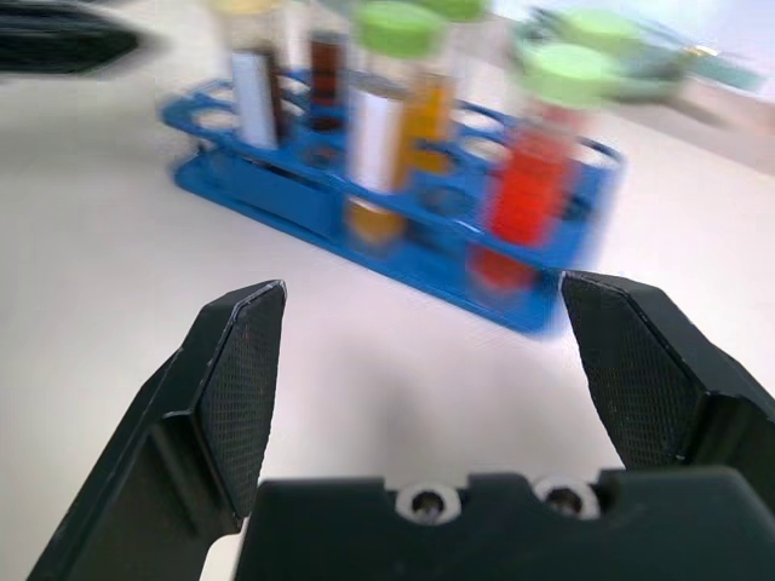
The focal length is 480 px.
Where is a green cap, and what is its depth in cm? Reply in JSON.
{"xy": [391, 29], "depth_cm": 17.1}
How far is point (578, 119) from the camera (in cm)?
16.3
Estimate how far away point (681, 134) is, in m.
0.41
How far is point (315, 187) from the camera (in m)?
0.23
